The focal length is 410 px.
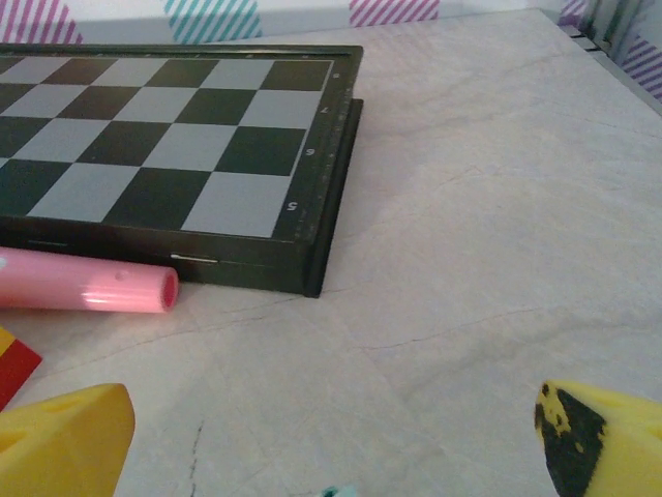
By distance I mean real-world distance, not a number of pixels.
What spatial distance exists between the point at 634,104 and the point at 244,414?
327 mm

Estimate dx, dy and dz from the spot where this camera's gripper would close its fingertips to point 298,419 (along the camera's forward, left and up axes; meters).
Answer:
(0.068, 0.013, -0.032)

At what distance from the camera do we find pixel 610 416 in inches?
2.79

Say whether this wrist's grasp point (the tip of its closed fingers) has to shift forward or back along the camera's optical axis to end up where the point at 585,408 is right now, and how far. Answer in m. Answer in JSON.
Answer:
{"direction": "back", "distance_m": 0.017}

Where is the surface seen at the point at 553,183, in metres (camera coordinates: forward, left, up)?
(0.239, -0.135, 0.039)

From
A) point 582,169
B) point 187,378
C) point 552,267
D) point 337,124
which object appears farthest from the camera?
point 582,169

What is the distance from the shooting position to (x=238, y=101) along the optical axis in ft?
0.799

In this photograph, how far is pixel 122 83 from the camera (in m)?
0.270

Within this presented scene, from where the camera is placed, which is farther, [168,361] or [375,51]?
[375,51]

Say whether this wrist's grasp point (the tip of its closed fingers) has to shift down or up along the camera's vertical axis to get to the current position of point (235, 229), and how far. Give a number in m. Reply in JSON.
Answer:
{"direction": "up", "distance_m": 0.044}

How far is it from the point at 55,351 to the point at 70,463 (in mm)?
140

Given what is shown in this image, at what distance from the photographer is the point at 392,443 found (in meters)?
0.153

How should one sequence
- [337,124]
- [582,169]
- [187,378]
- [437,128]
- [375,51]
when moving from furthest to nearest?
[375,51] → [437,128] → [582,169] → [337,124] → [187,378]

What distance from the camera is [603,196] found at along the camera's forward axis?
9.02 inches

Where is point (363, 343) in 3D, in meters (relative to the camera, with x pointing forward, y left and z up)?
(0.181, -0.017, -0.041)

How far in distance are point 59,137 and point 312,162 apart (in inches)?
6.00

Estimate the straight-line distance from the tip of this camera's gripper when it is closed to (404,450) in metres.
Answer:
0.076

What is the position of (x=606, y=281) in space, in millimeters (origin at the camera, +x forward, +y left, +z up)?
(193, -134, -15)

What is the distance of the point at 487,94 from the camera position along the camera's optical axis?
0.306m

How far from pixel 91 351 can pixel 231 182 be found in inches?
4.00

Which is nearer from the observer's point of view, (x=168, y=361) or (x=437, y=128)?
(x=168, y=361)

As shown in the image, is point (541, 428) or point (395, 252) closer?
point (541, 428)

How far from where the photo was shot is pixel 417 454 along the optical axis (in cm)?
15.0

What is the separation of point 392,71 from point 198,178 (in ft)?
0.704

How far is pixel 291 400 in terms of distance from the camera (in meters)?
0.166

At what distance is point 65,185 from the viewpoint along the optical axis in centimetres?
20.3

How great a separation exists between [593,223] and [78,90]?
1.069ft
